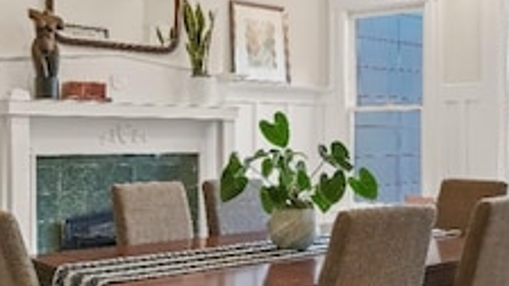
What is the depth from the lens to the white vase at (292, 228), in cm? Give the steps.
Edges: (268, 228), (317, 228)
True size across the line of sight ≈ 19.1 cm
Size in pixels = 317 - 268 = 49 px
Focal length ≈ 720 px
Depth = focal length · true size / size in pixels = 720 · 19.1 / 49 = 280.7 cm
